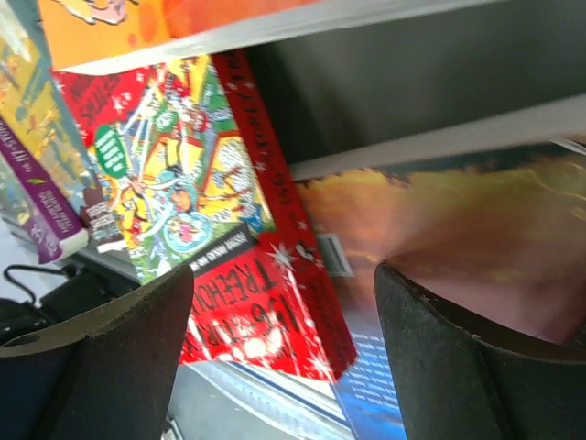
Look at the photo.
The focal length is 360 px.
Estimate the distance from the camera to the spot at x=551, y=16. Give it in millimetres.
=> 97
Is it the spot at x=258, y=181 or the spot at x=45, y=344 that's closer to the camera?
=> spot at x=45, y=344
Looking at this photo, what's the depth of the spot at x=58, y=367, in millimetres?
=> 60
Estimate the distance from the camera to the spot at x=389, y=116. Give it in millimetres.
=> 137
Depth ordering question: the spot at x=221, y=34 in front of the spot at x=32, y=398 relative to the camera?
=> no
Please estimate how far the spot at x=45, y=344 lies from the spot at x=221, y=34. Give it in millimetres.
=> 91
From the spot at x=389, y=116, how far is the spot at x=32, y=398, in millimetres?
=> 131
